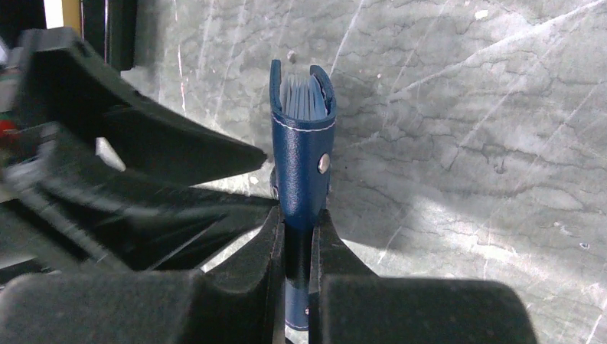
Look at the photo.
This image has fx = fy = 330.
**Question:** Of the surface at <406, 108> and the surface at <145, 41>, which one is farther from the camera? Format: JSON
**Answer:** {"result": "surface at <145, 41>"}

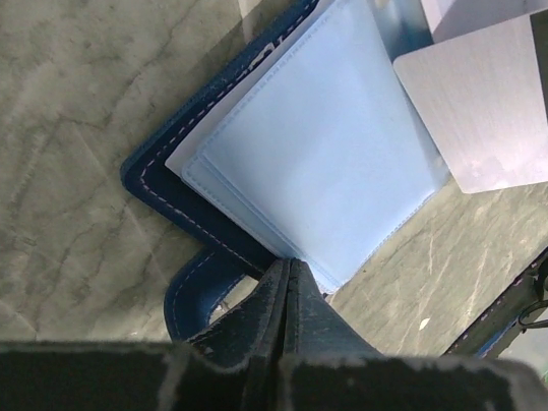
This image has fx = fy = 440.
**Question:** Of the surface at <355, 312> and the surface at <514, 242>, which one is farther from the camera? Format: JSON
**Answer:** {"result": "surface at <514, 242>"}

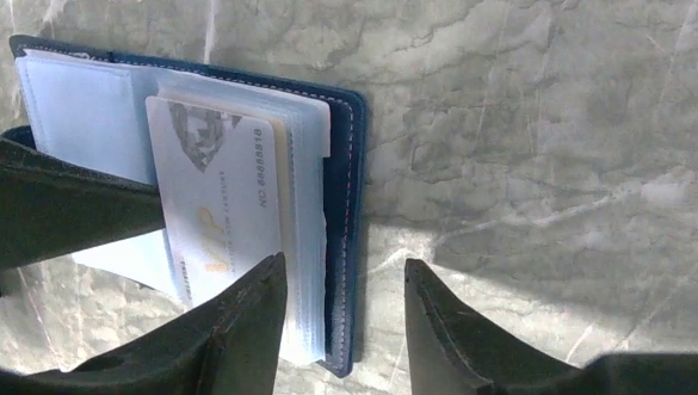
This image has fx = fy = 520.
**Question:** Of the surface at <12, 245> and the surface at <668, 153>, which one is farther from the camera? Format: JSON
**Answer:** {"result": "surface at <12, 245>"}

